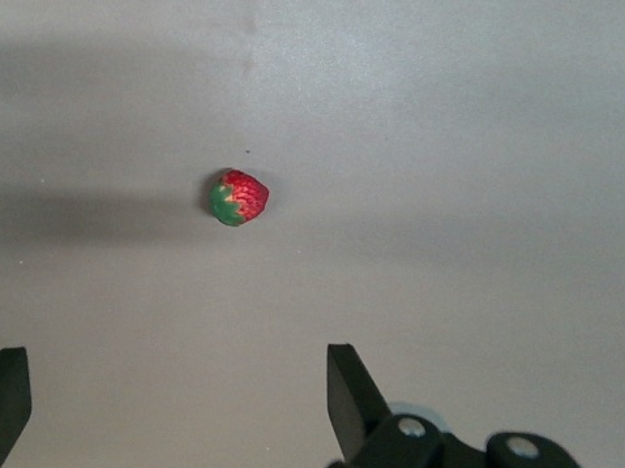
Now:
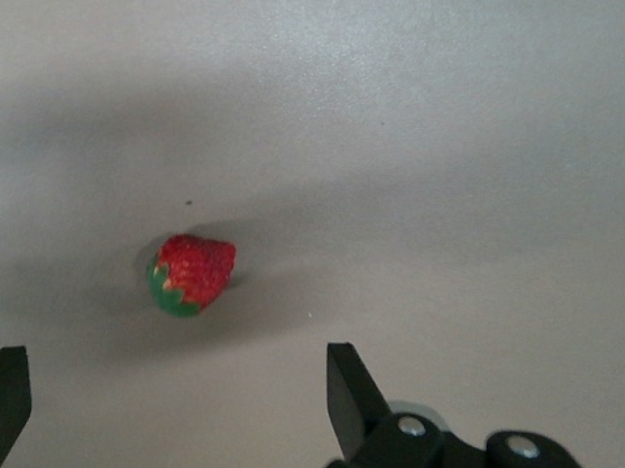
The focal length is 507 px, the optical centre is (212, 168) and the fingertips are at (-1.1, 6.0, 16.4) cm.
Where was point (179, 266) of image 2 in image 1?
[240, 188]
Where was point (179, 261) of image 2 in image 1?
[239, 185]
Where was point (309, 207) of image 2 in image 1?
[327, 181]
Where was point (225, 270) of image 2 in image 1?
[263, 202]
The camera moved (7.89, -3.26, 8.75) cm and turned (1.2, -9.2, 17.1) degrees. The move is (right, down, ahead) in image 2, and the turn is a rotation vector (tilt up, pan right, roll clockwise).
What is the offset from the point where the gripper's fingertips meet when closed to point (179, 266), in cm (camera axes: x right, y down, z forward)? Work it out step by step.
In image 1: (240, 188)
Lens distortion: small
With the camera's turn undone = (240, 188) rotated by (-1.2, 9.2, -17.1) degrees = (328, 177)
Shift in x = 328 - 179 = 149 px
Pixels from centre = 328 - 212 = 116 px
Depth = (focal length * move right - pixels from centre * move ahead) / shift = (507 * 7.89 - 116 * 8.75) / 149 = (4000.23 - 1015) / 149 = 2985.23 / 149 = 20.0 cm
Right of the camera = (x - centre x) * depth / focal length = (179 - 212) * 20.0 / 507 = -1.3 cm
Down from the camera = (y - centre y) * depth / focal length = (266 - 168) * 20.0 / 507 = 3.9 cm
From the fingertips = (right, down, depth) - fingertips = (-1.3, 3.9, 20.0) - (-1.1, 6.0, 16.4) = (-0.2, -2.1, 3.6) cm
Between the fingers? no
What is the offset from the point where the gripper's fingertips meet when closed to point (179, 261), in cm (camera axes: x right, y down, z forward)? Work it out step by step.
In image 1: (239, 185)
Lens distortion: small
With the camera's turn undone = (239, 185) rotated by (-1.2, 9.2, -17.1) degrees = (326, 175)
Shift in x = 326 - 179 = 147 px
Pixels from centre = 326 - 212 = 114 px
Depth = (focal length * move right - pixels from centre * move ahead) / shift = (507 * 7.89 - 114 * 8.75) / 147 = (4000.23 - 997.5) / 147 = 3002.73 / 147 = 20.4 cm
Right of the camera = (x - centre x) * depth / focal length = (179 - 212) * 20.4 / 507 = -1.3 cm
Down from the camera = (y - centre y) * depth / focal length = (261 - 168) * 20.4 / 507 = 3.7 cm
From the fingertips = (right, down, depth) - fingertips = (-1.3, 3.7, 20.4) - (-1.1, 6.0, 16.4) = (-0.2, -2.3, 4.0) cm
Between the fingers? no
